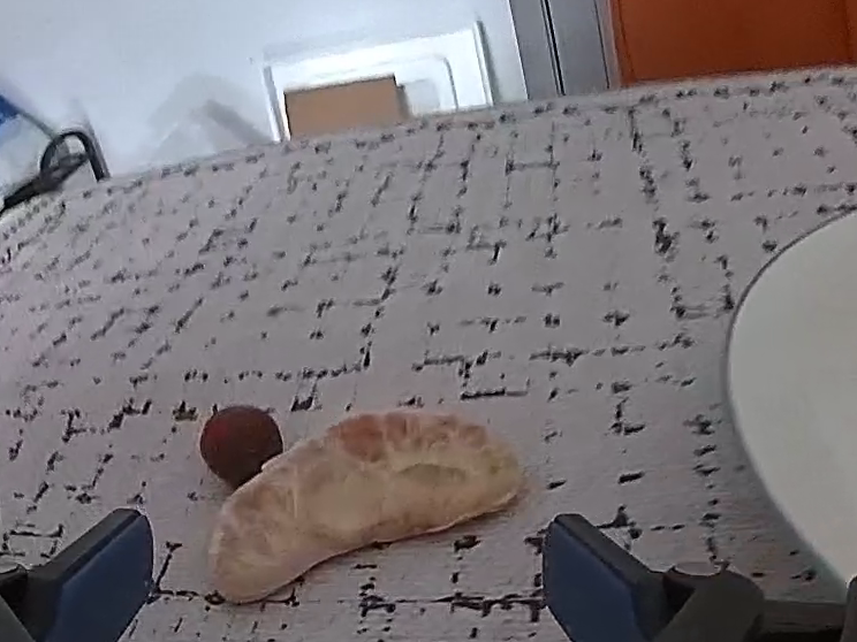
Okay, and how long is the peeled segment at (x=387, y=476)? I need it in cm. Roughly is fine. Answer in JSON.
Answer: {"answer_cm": 8}
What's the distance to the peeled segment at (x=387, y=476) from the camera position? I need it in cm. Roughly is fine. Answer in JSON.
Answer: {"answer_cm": 23}
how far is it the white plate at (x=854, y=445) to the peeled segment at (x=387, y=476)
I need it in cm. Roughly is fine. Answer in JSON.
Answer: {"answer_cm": 13}
